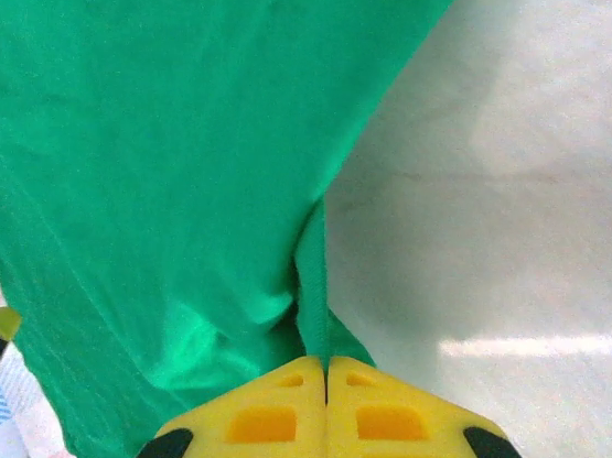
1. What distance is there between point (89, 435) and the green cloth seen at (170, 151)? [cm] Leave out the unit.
32.6
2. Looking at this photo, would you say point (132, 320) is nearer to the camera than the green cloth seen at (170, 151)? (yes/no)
no
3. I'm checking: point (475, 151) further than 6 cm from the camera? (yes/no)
yes
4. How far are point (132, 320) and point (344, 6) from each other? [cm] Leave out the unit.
19.3
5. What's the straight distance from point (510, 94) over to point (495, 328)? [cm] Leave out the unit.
6.6
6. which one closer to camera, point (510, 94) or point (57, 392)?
point (510, 94)
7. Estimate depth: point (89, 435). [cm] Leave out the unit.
39.3
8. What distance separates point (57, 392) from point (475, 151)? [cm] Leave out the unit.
44.2
